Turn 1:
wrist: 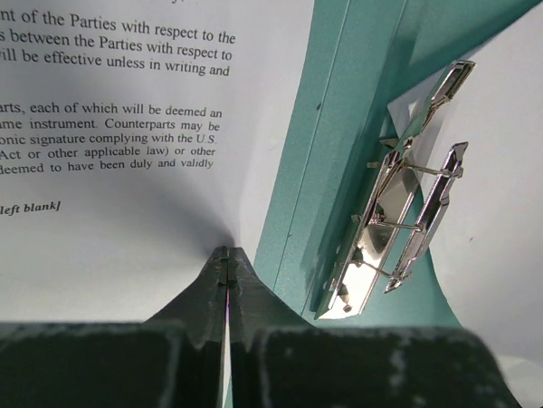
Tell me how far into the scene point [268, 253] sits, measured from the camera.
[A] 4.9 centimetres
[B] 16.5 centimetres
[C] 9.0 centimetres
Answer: B
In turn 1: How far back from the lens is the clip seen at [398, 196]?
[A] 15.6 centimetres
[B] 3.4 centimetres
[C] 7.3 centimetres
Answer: A
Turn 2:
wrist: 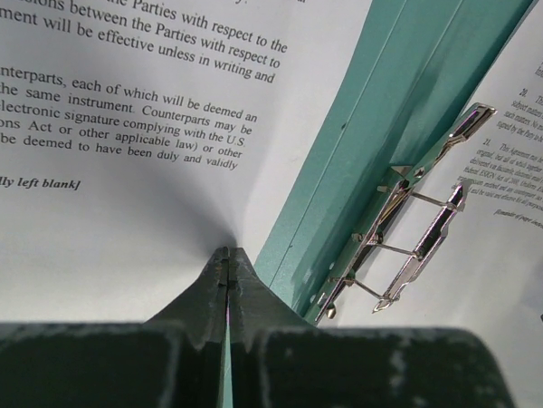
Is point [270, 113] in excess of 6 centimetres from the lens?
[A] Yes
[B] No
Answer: A
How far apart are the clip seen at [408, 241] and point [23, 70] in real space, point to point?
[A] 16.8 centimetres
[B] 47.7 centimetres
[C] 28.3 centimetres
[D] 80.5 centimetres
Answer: A
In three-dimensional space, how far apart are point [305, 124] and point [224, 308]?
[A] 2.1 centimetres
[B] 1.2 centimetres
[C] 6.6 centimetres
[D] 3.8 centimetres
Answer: C
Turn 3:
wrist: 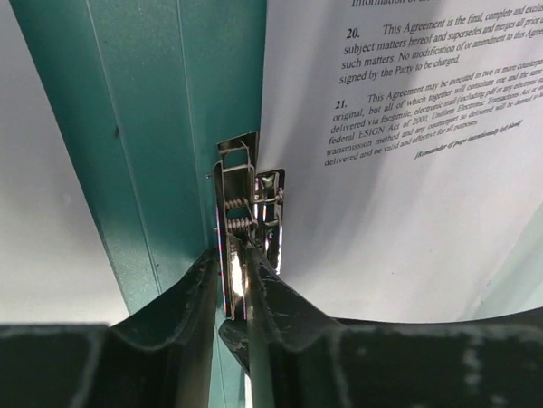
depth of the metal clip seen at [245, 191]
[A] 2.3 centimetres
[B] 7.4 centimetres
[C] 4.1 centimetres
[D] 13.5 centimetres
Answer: D
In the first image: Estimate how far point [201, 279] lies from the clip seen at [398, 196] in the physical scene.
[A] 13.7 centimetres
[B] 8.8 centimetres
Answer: B
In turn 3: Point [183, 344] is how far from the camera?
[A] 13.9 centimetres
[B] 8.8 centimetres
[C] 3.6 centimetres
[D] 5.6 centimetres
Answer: D
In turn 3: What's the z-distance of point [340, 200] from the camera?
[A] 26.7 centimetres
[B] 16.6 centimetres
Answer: B
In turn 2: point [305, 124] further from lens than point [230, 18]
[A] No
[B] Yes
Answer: B
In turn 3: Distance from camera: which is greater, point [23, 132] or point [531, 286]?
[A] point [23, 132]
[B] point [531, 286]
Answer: B
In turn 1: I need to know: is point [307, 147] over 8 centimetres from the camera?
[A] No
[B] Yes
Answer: B
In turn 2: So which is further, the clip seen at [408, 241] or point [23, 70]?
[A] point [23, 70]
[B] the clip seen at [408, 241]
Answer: B
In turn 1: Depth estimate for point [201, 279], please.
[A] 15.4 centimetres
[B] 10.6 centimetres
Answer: B
